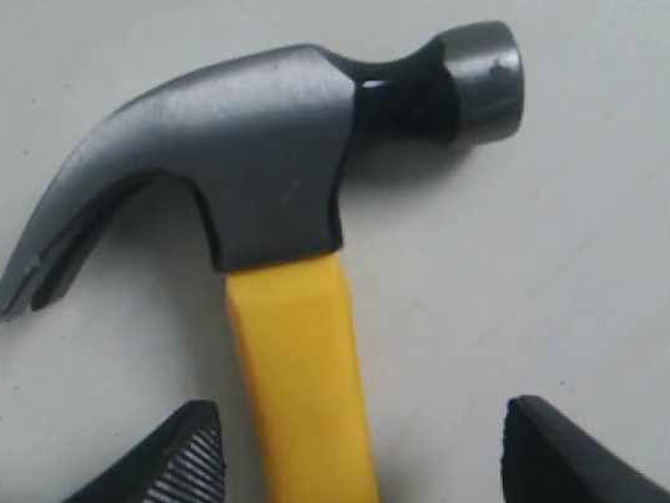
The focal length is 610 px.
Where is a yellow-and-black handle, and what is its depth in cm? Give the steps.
Position in the image: (289, 310)
Endpoints: (260, 441), (366, 423)
Span in pixels = sqrt((366 - 260)**2 + (441 - 423)**2) = 108 px
Actual span ~ 2.2 cm
Depth = focal length * actual span / span in pixels = 610 * 2.2 / 108 = 12.4 cm
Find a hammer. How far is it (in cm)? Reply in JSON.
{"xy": [255, 130], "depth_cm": 11.0}
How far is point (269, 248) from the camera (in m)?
0.116
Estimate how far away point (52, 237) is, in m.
0.112
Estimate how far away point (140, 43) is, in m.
0.130
